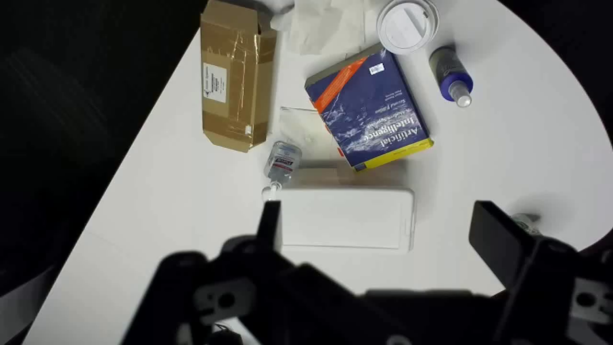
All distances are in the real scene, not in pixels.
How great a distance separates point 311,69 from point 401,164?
0.992 feet

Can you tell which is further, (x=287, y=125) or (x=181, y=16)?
(x=181, y=16)

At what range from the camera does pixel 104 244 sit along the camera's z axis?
1.165 meters

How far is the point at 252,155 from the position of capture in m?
0.867

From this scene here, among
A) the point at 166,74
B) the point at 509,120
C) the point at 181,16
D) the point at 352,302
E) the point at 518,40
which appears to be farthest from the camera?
the point at 166,74

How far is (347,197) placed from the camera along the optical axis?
768mm

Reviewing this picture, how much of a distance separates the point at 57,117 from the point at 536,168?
219.4cm

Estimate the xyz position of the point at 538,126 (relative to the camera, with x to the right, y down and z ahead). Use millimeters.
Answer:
(471, -99, 724)

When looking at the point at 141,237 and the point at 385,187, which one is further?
the point at 141,237

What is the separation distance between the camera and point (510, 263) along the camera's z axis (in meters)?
0.129

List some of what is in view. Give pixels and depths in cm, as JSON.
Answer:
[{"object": "blue bottle", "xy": [450, 74], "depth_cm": 55.2}]

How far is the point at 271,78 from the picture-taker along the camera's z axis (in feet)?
2.408

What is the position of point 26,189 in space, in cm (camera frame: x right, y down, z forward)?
(-181.2, 9.5, 225.3)

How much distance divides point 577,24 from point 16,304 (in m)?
2.281

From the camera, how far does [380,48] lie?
644mm

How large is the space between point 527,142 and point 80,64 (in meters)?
1.892

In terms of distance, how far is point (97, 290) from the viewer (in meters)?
1.343

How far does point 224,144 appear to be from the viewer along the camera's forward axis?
79.8 centimetres
